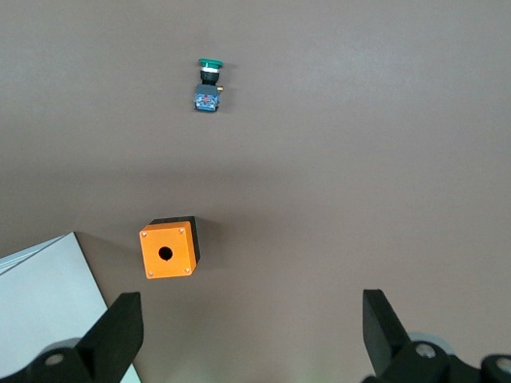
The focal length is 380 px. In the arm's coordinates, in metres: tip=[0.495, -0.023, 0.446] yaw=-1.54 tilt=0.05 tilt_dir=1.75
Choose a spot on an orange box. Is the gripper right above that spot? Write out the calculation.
Orange box: at (171, 251)
Spot straight below the gripper: (282, 163)
Offset right in the image ≈ -0.171 m
Offset up in the image ≈ -0.130 m
Image right, in the arm's axes = (cos(yaw), sin(yaw)) = (cos(-1.54), sin(-1.54)) = (0.031, -1.000)
Image up, in the arm's axes = (-sin(yaw), cos(yaw)) = (1.000, 0.031)
Move = offset right × image right + offset up × image up = -0.171 × (0.031, -1.000) + (-0.130) × (1.000, 0.031) = (-0.135, 0.167) m
Goal = tip + move = (0.495, -0.023) + (-0.135, 0.167) = (0.360, 0.144) m
Distance to move = √((-0.135)² + 0.167²) = 0.215 m
Lined up (within 0.02 m)? 0.215 ≥ 0.02, so no
